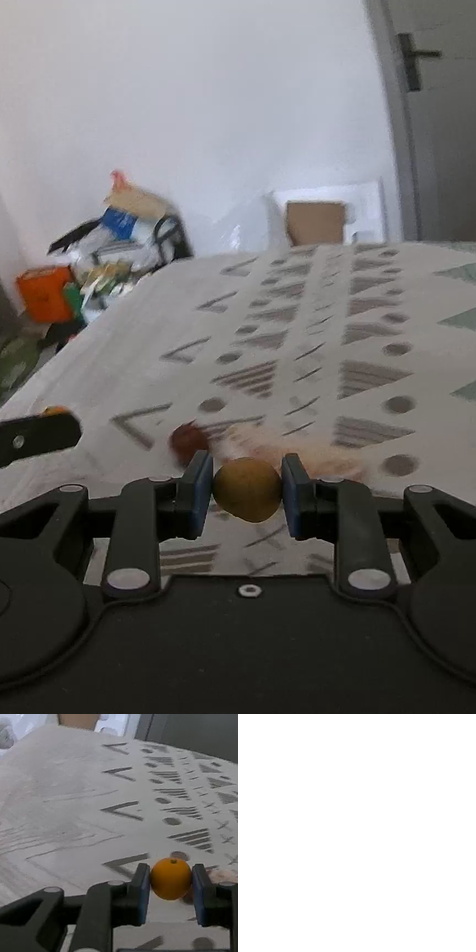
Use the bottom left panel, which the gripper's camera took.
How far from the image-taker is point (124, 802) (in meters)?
0.330

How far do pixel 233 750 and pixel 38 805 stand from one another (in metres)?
1.705

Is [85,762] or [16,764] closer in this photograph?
[16,764]

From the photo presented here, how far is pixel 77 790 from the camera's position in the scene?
13.02 inches

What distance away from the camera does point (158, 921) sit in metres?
0.217

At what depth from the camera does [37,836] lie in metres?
0.260

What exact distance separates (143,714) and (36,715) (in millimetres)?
623

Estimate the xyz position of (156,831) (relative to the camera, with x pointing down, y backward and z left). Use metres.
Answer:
(-0.001, -0.298, -0.039)

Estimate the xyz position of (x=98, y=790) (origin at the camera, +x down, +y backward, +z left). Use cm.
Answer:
(-4.9, -34.0, 2.4)

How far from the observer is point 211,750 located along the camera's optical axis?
172.7 cm

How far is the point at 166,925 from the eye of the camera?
0.215 m

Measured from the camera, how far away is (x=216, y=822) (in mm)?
325

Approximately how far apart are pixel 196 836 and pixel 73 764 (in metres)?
0.187

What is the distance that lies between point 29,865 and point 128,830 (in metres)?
0.106

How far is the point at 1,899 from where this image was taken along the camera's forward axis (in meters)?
0.201

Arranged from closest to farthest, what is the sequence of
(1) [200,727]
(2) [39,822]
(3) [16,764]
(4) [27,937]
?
(4) [27,937] → (2) [39,822] → (3) [16,764] → (1) [200,727]

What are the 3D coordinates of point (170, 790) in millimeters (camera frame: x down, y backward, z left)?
(-54, -373, -67)

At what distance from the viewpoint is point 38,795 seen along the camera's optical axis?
308 millimetres

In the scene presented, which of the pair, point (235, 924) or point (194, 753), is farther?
point (194, 753)

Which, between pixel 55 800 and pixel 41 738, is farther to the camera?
pixel 41 738

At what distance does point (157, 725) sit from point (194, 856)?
151.5 centimetres

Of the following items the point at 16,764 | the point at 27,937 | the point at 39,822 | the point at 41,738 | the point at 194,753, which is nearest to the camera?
the point at 27,937

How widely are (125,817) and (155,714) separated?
4.829 ft
